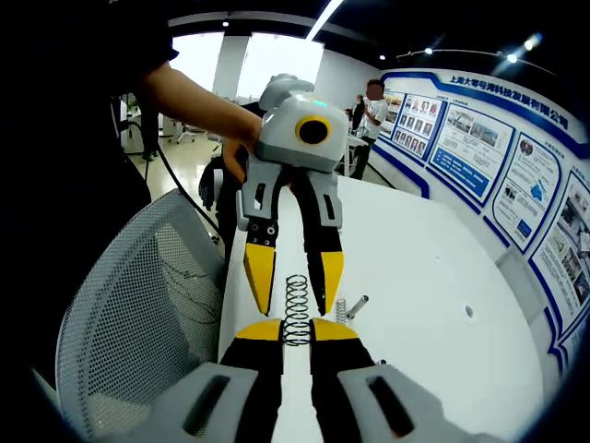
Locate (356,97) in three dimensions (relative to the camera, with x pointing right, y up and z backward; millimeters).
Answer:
(1394, 3152, -3774)

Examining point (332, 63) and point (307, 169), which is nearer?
point (307, 169)

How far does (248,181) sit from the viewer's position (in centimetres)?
15.7

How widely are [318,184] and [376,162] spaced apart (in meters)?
4.21

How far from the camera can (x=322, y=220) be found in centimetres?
16.0

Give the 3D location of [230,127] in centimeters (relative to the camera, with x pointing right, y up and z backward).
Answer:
(-8.5, 12.6, -21.2)

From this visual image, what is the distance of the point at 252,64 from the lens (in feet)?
10.21

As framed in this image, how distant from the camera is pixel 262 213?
0.485 ft

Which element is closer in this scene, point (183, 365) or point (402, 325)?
point (183, 365)

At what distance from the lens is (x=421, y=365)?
232mm

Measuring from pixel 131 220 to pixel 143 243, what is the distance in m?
0.03

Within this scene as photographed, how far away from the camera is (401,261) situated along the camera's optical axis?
0.45 meters

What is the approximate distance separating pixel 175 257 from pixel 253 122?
0.21m

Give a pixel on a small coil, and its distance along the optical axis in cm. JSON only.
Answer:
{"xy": [340, 310], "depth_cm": 30.6}

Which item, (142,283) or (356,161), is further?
(356,161)

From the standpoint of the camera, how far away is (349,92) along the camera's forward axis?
3706 millimetres

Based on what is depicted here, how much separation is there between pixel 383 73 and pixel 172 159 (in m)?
4.92

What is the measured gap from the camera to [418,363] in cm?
23.6
